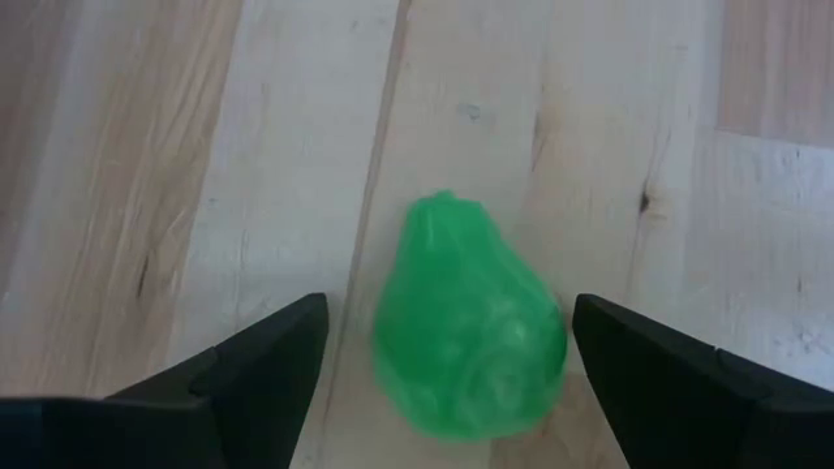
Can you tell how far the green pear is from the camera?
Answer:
Around 9.3 cm
